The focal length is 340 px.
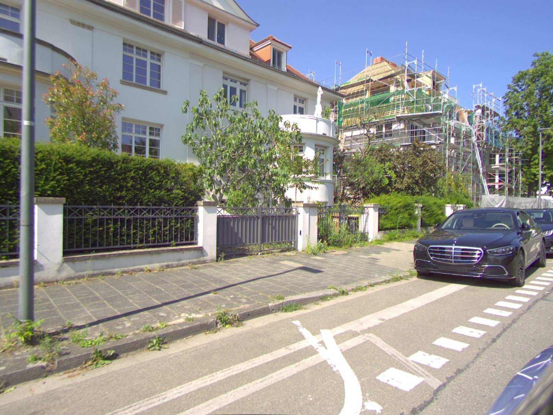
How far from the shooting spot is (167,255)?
280 inches

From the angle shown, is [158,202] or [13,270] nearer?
[13,270]

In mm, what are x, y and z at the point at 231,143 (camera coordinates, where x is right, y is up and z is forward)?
(-1598, 2173, 11991)

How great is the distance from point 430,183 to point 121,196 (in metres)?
19.6

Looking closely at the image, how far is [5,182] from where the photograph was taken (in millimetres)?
5305

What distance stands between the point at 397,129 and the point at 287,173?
18.2 metres

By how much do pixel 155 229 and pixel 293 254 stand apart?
12.3ft

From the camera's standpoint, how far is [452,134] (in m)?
29.9

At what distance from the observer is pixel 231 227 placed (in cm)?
847

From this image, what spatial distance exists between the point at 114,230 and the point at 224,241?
8.53 feet

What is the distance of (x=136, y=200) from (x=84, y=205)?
40.8 inches

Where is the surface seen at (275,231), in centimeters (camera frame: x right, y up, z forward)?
(-3, -64, 952)

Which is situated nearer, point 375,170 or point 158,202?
point 158,202

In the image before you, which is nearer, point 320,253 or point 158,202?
point 158,202

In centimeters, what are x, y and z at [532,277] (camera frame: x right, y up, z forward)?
(544, -143, 775)

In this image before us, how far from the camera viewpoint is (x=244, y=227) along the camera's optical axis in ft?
28.7

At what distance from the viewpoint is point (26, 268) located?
5356 millimetres

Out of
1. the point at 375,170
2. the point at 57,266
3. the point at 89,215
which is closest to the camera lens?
the point at 57,266

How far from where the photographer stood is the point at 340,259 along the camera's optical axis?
9081mm

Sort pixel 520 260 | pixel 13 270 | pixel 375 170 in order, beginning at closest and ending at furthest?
pixel 13 270 → pixel 520 260 → pixel 375 170

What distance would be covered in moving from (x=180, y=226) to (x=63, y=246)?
92.6 inches

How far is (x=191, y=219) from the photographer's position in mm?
7851

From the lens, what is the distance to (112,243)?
21.4ft
